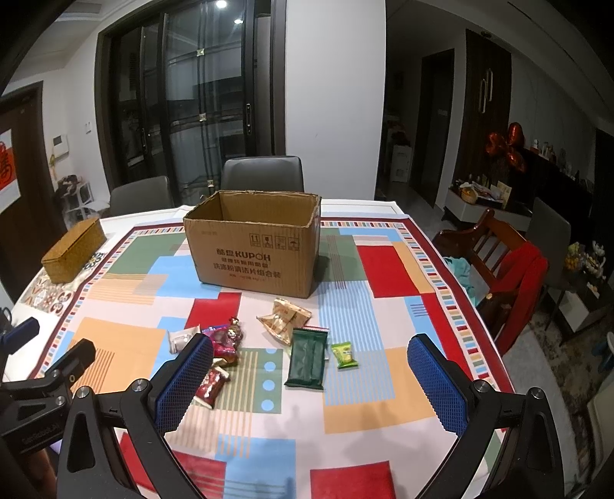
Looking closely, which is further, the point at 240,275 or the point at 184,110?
the point at 184,110

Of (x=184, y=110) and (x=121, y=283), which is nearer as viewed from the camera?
(x=121, y=283)

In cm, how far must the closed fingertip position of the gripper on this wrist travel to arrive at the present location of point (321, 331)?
23.1

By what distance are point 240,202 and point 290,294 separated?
0.23 metres

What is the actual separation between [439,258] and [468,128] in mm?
2250

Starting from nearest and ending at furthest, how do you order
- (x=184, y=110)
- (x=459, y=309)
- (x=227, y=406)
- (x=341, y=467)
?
(x=341, y=467), (x=227, y=406), (x=459, y=309), (x=184, y=110)

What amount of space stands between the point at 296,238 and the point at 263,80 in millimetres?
1398

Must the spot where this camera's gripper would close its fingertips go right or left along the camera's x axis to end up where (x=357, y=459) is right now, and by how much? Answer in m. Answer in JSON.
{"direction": "right", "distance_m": 0.057}

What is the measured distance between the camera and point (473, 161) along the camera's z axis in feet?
6.38

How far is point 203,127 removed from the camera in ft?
4.36

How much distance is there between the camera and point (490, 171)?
1950mm

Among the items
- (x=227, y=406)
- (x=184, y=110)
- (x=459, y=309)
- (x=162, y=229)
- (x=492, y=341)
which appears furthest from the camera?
(x=184, y=110)

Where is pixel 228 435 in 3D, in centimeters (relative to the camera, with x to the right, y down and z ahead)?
(-10.6, 22.3, 23.5)

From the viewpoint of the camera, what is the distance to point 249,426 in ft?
0.82

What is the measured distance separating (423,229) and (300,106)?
5.482 ft

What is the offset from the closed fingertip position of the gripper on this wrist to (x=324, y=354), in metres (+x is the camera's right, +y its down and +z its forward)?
(0.019, 0.095, 0.200)

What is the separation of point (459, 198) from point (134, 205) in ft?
8.51

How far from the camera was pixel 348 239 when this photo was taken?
2.022ft

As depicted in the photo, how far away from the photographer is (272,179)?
3.282 ft

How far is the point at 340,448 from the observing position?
22.9cm

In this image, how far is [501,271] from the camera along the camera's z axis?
1.898 feet

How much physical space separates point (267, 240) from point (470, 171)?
264.7 centimetres

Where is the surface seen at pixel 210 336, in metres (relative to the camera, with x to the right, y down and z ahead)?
(-0.153, 0.111, 0.330)

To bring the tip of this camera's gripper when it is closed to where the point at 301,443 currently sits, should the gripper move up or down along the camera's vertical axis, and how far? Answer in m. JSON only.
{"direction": "down", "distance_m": 0.188}

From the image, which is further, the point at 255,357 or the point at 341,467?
the point at 255,357

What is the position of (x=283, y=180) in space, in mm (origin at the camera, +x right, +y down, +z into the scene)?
(-122, -369, 1000)

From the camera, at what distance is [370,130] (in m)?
1.27
